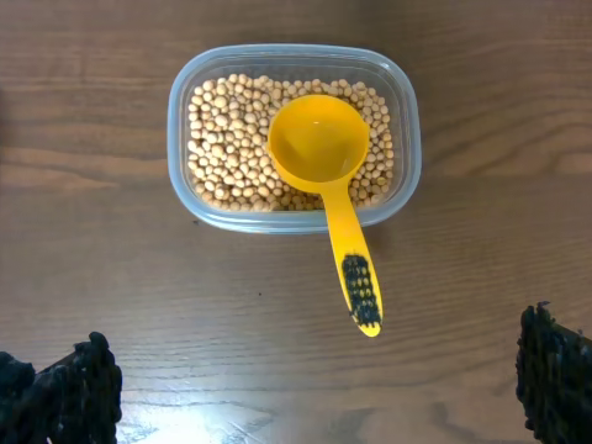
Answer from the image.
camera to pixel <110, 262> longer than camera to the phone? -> No phone in view
